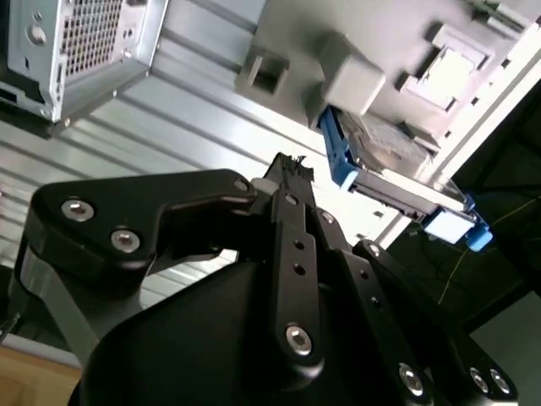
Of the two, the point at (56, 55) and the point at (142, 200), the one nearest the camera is the point at (142, 200).
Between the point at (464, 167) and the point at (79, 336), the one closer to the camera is the point at (79, 336).
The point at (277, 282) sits 0.08 metres from the camera.
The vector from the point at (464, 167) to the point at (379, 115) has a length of 1.03 metres.
